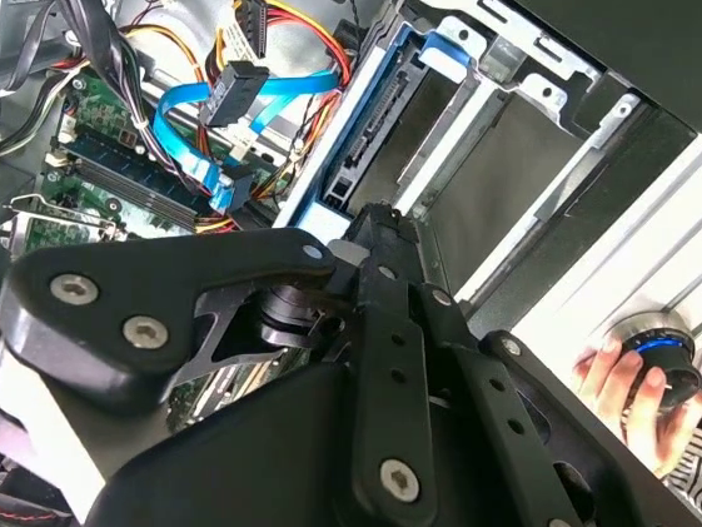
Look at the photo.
Can you tell how far the point at (53, 397) is from the camera? No need to be exact.
Estimated at 6 cm.
Can you tell how far the point at (282, 63) is from the camera? No need to be exact.
Estimated at 32 cm.
Can you tell how far the point at (23, 95) is from the camera? No need to be exact.
Estimated at 32 cm.
Can you tell how far the point at (245, 79) is from the camera? No need to be exact.
Estimated at 15 cm.
Can you tell how far the point at (302, 318) is from the camera? No need to be exact.
Estimated at 11 cm.
Can you tell how far the point at (328, 173) is from the camera? No need to be exact.
Estimated at 21 cm.
In this picture, how far from the camera is the point at (651, 56)? No need to be exact.
15 cm from the camera.
